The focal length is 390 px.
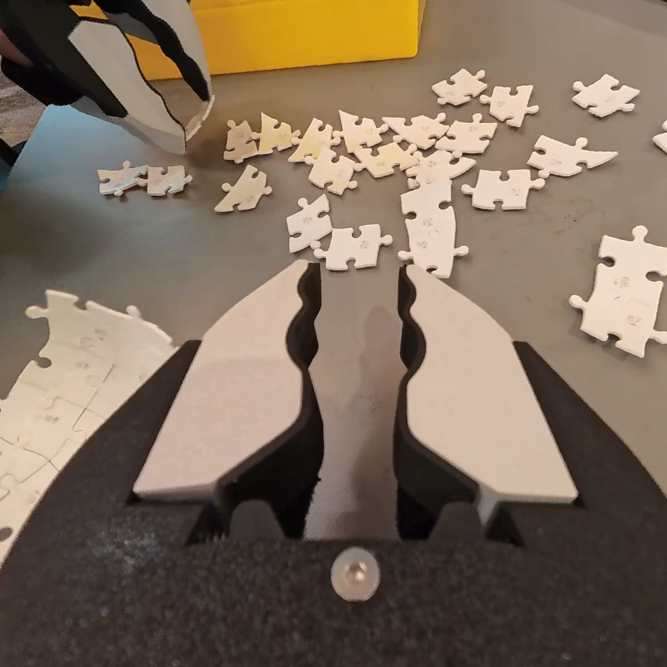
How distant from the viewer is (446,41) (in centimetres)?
27.2

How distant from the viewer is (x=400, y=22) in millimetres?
249

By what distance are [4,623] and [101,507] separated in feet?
0.048

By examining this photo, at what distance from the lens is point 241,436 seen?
73mm

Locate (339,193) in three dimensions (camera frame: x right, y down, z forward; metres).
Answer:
(0.004, -0.085, 0.227)

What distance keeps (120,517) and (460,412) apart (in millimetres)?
58

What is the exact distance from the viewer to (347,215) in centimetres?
22.1

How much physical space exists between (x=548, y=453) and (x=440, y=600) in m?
0.033

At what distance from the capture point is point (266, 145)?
0.859ft

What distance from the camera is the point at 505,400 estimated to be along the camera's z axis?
77 mm

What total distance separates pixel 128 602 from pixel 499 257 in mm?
185

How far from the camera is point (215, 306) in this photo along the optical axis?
0.215 metres

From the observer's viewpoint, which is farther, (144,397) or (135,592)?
(144,397)

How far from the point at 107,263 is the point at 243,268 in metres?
0.092

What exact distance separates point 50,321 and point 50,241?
131 mm

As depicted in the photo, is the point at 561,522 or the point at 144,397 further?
the point at 144,397

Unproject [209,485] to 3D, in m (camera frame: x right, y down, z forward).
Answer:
(-0.019, 0.023, 0.066)

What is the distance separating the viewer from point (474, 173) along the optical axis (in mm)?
212

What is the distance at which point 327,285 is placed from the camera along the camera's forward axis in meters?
0.204

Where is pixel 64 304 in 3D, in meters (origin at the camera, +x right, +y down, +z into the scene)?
(-0.110, -0.013, 0.171)
